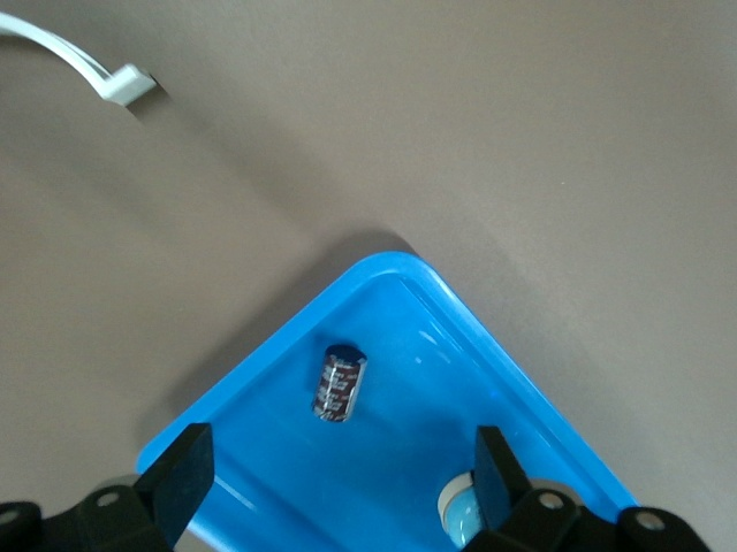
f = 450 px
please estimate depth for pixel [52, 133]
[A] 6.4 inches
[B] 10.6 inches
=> [B]
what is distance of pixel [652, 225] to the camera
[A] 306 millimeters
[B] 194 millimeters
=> [A]
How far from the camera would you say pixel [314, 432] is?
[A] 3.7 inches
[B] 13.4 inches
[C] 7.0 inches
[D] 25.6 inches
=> [B]
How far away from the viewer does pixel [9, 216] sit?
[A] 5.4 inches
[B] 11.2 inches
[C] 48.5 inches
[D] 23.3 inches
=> [B]
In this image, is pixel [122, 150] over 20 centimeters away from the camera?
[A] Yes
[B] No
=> [A]
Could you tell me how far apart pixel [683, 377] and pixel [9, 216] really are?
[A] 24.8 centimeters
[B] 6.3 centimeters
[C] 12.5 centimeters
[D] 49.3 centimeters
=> [D]
